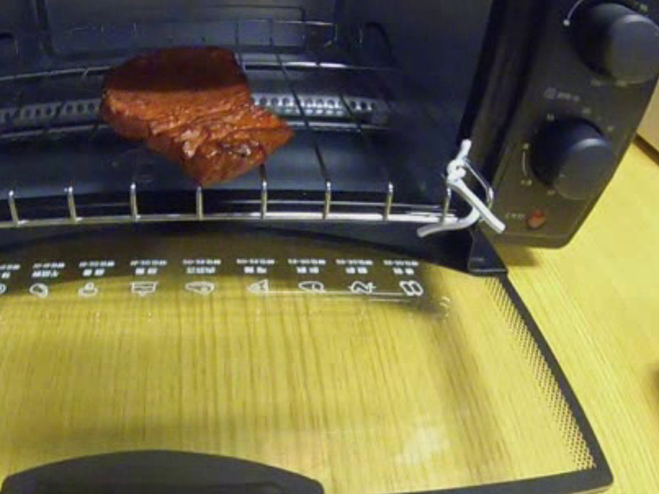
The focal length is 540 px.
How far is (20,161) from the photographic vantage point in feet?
0.799

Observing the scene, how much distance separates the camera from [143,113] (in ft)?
0.576

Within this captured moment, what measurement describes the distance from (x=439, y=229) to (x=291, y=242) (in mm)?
68

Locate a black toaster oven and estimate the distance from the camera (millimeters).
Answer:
[224,61], 216 millimeters

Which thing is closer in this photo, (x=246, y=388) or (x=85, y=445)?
(x=85, y=445)

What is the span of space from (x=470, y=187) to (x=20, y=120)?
0.747 ft

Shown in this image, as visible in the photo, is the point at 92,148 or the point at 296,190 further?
the point at 92,148

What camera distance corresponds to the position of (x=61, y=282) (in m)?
0.209

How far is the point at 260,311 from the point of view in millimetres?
215

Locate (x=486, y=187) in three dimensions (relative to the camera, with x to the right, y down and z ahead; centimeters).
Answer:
(6.7, -3.1, 22.1)

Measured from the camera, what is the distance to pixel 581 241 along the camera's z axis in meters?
0.312

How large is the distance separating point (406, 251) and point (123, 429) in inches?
6.14

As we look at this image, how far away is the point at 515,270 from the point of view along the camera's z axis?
0.271m

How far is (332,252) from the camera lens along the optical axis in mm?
250

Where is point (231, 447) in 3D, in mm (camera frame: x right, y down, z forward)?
(-30, 74, 161)

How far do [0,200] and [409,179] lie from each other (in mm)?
183

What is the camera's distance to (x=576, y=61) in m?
0.179
